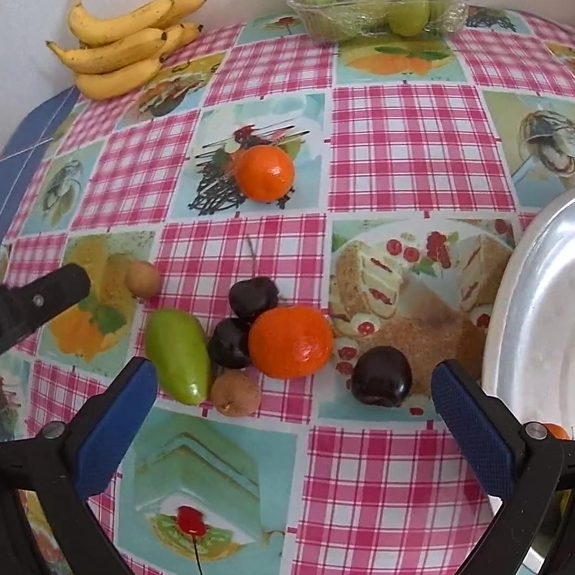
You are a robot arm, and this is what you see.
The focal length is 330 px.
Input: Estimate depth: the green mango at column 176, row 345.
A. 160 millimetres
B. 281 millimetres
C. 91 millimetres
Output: A. 160 millimetres
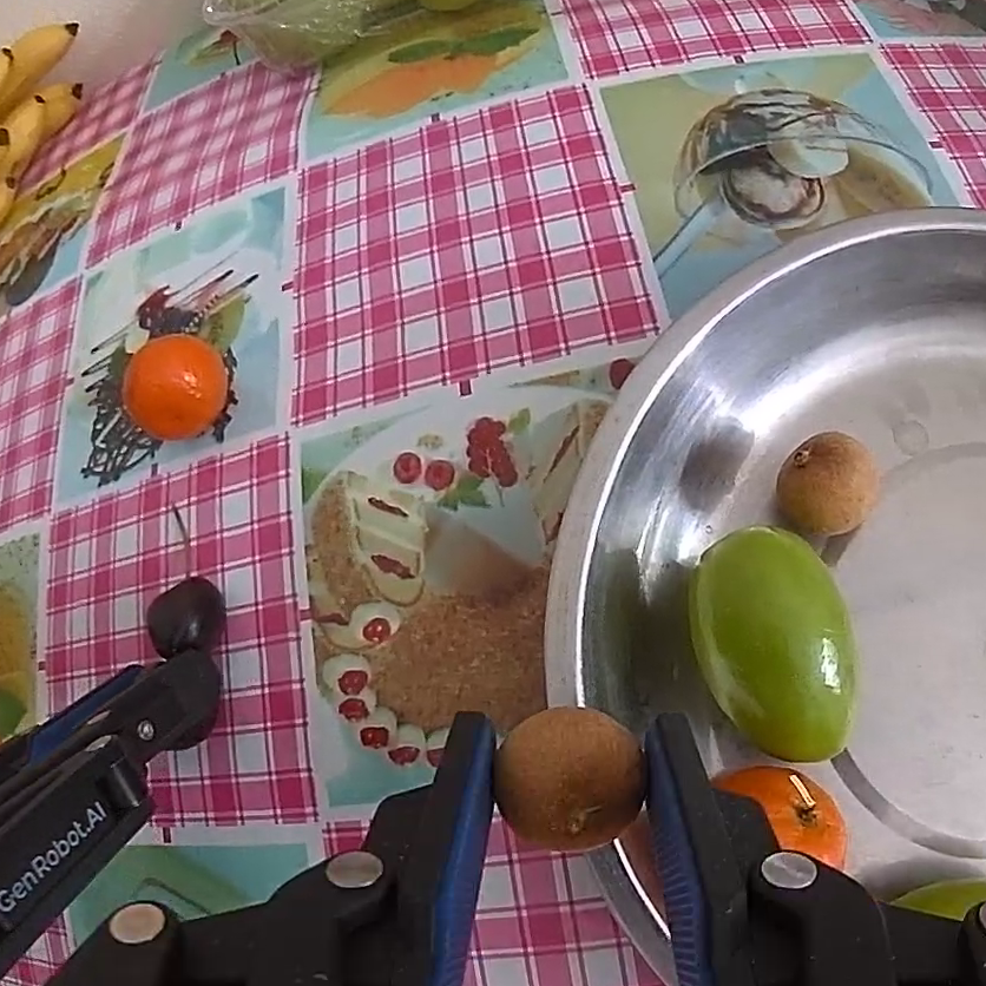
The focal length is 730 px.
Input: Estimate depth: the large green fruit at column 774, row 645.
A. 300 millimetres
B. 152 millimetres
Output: B. 152 millimetres
